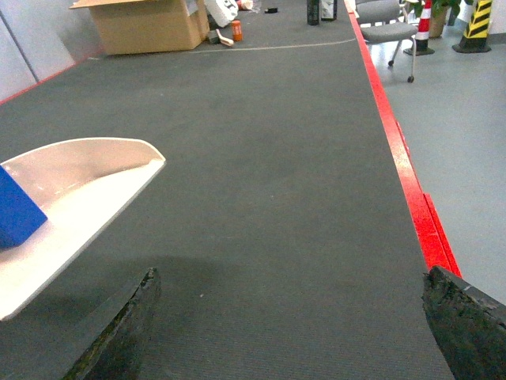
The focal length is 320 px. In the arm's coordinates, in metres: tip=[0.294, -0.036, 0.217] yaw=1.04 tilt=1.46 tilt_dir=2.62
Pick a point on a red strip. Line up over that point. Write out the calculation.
Red strip: pixel (432, 245)
Going straight down, the gripper lands: below the image
Gap right in the image ≈ 0.203 m
Gap up in the image ≈ 0.243 m
Image right, in the arm's axes = (cos(yaw), sin(yaw)) = (cos(1.04), sin(1.04)) = (0.506, 0.862)
Image up, in the arm's axes = (-sin(yaw), cos(yaw)) = (-0.862, 0.506)
Move = gap right × image right + gap up × image up = 0.203 × (0.506, 0.862) + 0.243 × (-0.862, 0.506) = (-0.107, 0.298) m
Goal = tip + move = (0.294, -0.036) + (-0.107, 0.298) = (0.187, 0.262) m
Distance to move = √((-0.107)² + 0.298²) = 0.317 m
Lined up before the move (within 0.02 m)? 0.317 ≥ 0.02, so no
